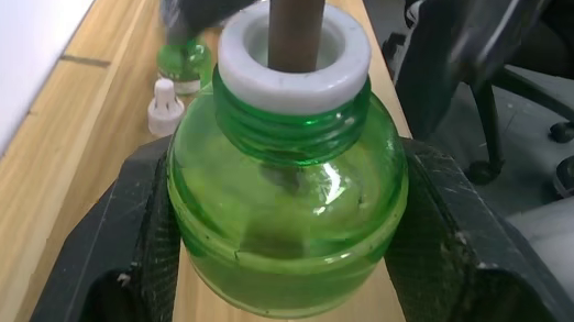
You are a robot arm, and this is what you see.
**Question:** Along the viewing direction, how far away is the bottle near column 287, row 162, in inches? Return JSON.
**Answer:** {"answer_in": 2.5}

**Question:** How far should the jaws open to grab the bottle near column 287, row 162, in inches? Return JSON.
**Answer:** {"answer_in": 1.5}

